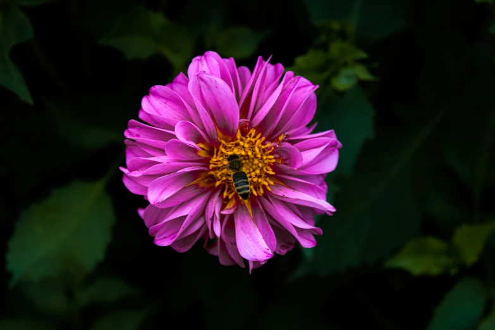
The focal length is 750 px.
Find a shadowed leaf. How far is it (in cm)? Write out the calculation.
Location: (370, 203)
Opposite edges: (323, 275), (441, 110)
Apparent size = sqrt((441 - 323)**2 + (275 - 110)**2) = 203 px
True size ~ 7.8 cm
Distance = focal length * true size / apparent size = 750 * 7.8 / 203 = 28.8 cm
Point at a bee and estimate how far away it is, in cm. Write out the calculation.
Location: (239, 176)
Opposite edges: (232, 155), (246, 199)
Apparent size = sqrt((246 - 232)**2 + (199 - 155)**2) = 46 px
True size ~ 1.3 cm
Distance = focal length * true size / apparent size = 750 * 1.3 / 46 = 21.2 cm
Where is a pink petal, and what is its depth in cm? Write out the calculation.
Location: (217, 102)
Opposite edges: (198, 73), (236, 131)
Apparent size = sqrt((236 - 198)**2 + (131 - 73)**2) = 69 px
True size ~ 1.9 cm
Distance = focal length * true size / apparent size = 750 * 1.9 / 69 = 20.7 cm
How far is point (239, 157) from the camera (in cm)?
21.6
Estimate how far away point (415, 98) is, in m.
0.30
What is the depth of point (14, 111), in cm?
26.0
